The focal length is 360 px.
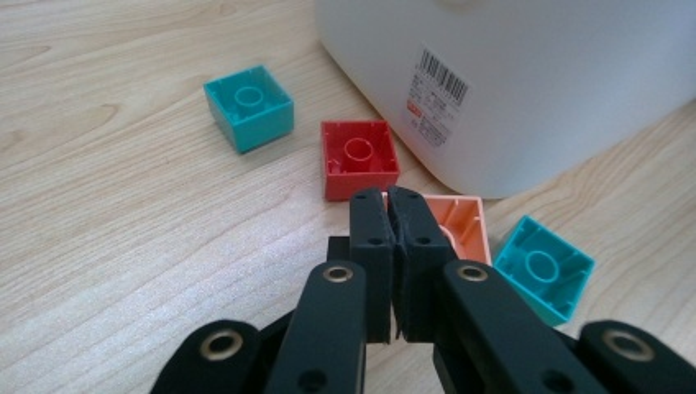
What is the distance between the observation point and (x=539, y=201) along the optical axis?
18.3 cm

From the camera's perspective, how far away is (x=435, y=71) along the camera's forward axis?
0.438ft

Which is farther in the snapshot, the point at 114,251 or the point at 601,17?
the point at 114,251

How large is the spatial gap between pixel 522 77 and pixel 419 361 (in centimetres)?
10.6

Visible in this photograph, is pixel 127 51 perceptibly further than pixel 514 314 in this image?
Yes

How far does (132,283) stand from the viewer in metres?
0.138

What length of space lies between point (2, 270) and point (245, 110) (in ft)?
0.370

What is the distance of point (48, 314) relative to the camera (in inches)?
5.06

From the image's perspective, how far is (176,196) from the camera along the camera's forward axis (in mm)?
160

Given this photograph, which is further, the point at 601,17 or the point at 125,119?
the point at 125,119

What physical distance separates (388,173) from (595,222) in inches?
4.50

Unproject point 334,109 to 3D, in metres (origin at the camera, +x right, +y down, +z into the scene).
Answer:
(-0.008, -0.050, 0.201)

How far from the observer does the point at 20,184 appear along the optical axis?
0.155 metres

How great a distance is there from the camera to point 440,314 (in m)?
0.077

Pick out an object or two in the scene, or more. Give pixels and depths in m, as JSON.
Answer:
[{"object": "white bin", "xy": [526, 74], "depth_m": 0.107}, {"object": "orange brick", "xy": [462, 229], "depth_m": 0.152}]

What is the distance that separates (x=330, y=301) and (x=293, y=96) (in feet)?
0.527

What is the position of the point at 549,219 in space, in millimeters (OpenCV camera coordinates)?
(100, 11, 177)

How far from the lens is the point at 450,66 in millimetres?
126
